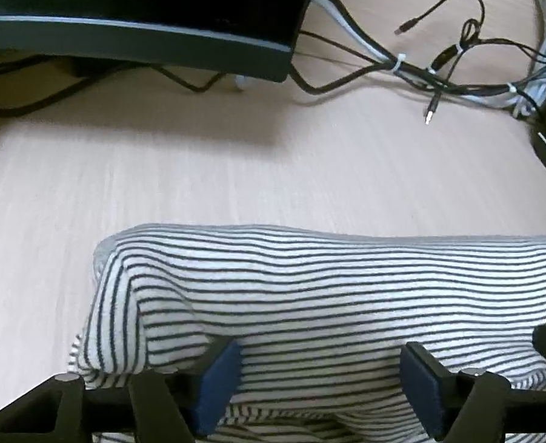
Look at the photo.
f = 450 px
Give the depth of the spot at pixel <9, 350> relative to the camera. About 16.5 centimetres.
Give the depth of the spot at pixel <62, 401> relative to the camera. About 8.3 centimetres.
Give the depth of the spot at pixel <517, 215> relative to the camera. About 34.8 centimetres.
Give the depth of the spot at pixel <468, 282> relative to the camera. About 19.4 centimetres.
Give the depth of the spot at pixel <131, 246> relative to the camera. About 15.3 centimetres.
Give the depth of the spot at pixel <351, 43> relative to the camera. About 39.0 centimetres.
